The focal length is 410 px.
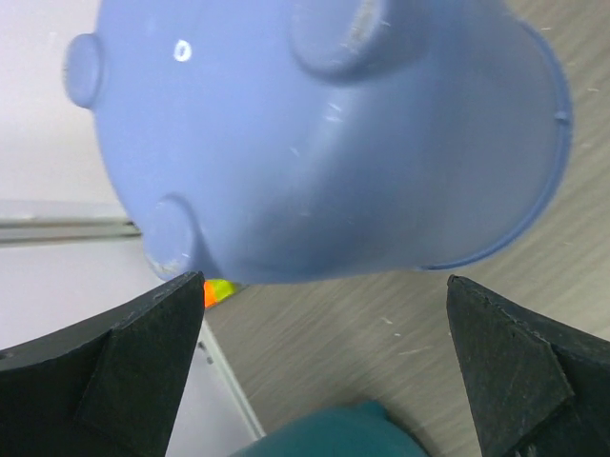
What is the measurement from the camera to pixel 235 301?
55.0 cm

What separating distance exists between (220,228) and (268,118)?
0.048 meters

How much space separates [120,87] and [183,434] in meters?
0.496

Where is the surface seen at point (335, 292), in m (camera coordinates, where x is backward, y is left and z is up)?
(-0.451, -0.034, -0.071)

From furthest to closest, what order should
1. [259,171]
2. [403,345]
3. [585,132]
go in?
[403,345] → [585,132] → [259,171]

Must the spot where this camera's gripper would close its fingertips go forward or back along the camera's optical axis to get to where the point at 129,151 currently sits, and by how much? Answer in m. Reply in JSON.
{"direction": "forward", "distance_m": 0.054}

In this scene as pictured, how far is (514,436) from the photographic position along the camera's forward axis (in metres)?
0.092

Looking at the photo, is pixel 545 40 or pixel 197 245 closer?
pixel 197 245

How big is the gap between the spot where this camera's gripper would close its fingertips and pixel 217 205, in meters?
0.053

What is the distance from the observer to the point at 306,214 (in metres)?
0.154

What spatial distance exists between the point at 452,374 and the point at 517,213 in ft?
0.539

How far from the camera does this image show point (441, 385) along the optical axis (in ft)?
1.249

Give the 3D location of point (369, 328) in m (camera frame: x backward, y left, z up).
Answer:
(-0.427, -0.067, -0.105)

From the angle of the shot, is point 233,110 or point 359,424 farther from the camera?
point 359,424

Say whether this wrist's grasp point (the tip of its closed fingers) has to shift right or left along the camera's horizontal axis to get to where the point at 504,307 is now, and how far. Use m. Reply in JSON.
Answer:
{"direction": "right", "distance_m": 0.045}

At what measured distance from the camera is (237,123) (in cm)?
15.7

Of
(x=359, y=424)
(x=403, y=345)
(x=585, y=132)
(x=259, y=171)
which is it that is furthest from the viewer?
(x=403, y=345)

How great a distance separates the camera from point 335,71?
12.7 cm

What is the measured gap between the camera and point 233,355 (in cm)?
55.8

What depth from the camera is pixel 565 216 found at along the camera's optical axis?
12.31 inches

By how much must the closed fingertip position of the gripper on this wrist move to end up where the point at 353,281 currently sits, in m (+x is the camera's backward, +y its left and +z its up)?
(-0.288, -0.044, -0.038)

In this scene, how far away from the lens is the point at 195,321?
0.141 meters

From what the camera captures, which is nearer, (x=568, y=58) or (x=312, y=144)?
(x=312, y=144)

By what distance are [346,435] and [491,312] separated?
11.94 inches

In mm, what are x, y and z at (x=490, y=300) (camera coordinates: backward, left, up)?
(-109, -50, -20)

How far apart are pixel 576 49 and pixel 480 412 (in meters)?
0.314

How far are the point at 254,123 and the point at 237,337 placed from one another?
445 mm
